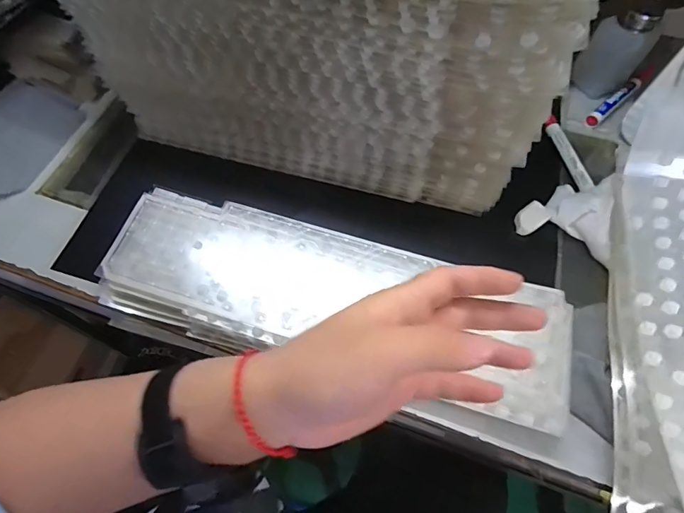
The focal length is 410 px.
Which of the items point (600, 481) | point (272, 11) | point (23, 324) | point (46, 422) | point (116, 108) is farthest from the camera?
point (23, 324)

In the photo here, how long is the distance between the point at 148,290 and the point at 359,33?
0.276 metres

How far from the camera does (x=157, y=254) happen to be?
14.76 inches

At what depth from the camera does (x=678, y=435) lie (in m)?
0.291

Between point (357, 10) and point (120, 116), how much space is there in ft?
1.126

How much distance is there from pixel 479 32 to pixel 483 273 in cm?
17.1

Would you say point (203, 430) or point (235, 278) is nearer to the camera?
point (203, 430)

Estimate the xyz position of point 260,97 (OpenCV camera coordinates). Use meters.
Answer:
(-0.074, -0.144, 0.368)

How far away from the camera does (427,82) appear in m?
0.313

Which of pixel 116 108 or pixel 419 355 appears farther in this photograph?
pixel 116 108

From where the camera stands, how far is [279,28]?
306mm

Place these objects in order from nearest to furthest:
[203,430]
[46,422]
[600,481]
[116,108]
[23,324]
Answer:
[203,430] < [46,422] < [600,481] < [116,108] < [23,324]

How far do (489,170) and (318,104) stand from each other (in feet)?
0.600

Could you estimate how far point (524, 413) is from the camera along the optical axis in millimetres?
335

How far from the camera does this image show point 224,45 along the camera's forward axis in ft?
1.096

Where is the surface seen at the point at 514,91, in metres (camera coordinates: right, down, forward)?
(0.125, -0.121, 0.307)

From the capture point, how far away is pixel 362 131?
390 millimetres

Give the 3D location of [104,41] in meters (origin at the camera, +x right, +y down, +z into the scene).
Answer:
(-0.217, -0.196, 0.363)

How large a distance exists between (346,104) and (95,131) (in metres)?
0.323

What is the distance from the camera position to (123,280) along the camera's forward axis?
36.4cm

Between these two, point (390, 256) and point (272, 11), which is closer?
point (272, 11)

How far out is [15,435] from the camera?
25.3 centimetres

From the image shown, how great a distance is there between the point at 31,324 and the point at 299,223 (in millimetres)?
953
